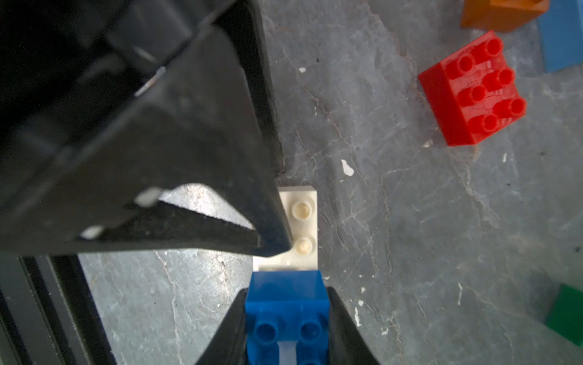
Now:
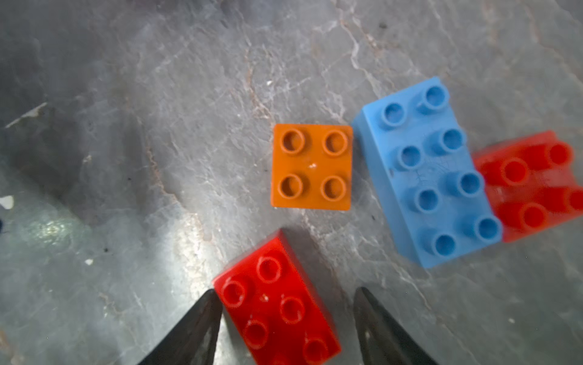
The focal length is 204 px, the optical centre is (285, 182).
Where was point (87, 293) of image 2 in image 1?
[301, 96]
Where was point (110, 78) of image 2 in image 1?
out of view
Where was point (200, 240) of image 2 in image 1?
[397, 55]
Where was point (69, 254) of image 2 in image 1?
[285, 62]
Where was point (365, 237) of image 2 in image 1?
[523, 59]
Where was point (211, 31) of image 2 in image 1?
out of view
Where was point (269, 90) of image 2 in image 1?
out of view
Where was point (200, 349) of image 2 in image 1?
on the gripper
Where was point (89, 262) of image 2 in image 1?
[303, 70]
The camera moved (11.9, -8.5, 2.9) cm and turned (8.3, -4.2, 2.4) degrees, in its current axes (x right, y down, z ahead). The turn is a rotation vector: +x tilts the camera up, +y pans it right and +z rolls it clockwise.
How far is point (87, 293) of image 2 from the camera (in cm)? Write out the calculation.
In image 1: (301, 96)
Lens distortion: small, but non-square pixels can throw off triangulation
Estimated depth ≈ 10.4 cm
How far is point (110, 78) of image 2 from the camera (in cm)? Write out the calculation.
In image 1: out of view, so can't triangulate
Estimated depth ≈ 10.8 cm
